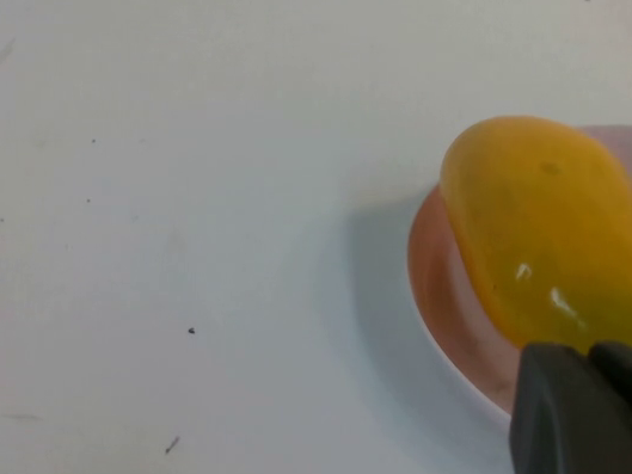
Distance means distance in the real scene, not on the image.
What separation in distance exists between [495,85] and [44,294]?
262mm

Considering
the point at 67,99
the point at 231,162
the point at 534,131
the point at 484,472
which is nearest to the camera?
the point at 484,472

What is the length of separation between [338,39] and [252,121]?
10.1 cm

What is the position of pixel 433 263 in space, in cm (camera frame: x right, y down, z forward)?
(4.7, 1.1, 29.2)

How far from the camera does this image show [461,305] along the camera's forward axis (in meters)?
0.282

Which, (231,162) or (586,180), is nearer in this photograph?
(586,180)

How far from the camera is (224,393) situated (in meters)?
0.257

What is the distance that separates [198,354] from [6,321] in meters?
0.081

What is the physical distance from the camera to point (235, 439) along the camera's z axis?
243 millimetres

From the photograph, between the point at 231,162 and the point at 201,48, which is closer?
the point at 231,162

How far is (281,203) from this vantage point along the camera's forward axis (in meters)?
0.338

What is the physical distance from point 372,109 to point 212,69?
0.105 m

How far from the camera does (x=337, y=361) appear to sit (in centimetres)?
26.7

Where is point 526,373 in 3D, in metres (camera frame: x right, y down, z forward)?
(0.031, 0.020, 0.109)

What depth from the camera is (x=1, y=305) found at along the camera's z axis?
0.295 m

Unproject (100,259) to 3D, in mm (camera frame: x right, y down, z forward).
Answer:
(-93, 10, 313)

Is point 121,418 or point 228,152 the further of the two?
point 228,152

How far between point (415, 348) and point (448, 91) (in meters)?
0.186

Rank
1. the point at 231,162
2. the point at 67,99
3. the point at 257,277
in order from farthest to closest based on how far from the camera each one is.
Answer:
the point at 67,99 → the point at 231,162 → the point at 257,277

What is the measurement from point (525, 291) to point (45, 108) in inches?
11.77

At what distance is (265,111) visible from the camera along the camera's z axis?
0.397 m

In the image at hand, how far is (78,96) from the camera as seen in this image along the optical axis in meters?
0.417

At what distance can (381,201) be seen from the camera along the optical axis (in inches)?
13.27
